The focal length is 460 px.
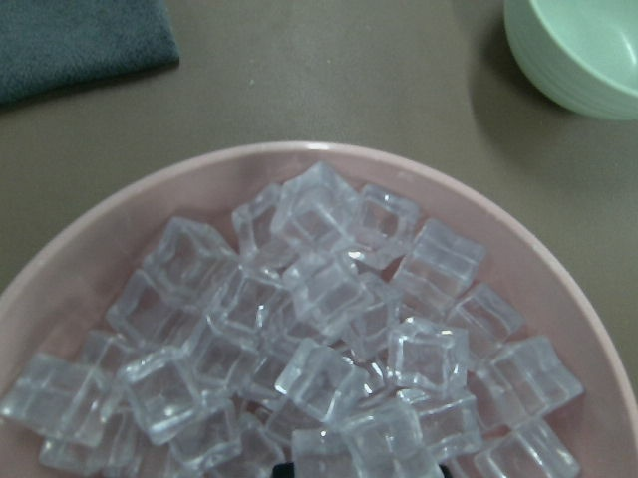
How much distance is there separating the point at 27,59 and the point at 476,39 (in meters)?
0.253

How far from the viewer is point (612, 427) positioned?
14.5cm

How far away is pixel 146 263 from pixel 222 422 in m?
0.062

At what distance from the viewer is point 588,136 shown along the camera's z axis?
280 millimetres

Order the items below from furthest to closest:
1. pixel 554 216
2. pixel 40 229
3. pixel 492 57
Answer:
pixel 492 57, pixel 554 216, pixel 40 229

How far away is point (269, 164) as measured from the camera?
152 mm

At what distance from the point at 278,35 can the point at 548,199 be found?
183 millimetres

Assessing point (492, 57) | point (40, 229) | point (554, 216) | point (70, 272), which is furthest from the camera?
point (492, 57)

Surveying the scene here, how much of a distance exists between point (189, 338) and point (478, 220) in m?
0.107

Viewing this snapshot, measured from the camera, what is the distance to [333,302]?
164 millimetres

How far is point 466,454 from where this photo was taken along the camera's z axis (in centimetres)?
16.9

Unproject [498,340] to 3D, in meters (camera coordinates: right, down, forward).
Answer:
(0.064, 0.037, 0.166)

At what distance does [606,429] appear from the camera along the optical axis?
0.480 ft

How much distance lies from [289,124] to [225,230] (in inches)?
4.35

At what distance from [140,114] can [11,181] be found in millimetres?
71

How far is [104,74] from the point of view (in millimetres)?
243

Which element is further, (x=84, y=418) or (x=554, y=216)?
(x=554, y=216)

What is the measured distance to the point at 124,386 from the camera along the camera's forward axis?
156 mm

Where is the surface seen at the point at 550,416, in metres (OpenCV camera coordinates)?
(0.080, 0.062, 0.160)

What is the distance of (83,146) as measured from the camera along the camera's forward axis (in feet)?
0.781

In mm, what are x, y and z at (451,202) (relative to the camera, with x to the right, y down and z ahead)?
(44, -12, 155)

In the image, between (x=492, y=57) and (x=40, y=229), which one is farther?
(x=492, y=57)

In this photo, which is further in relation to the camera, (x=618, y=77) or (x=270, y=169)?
(x=618, y=77)
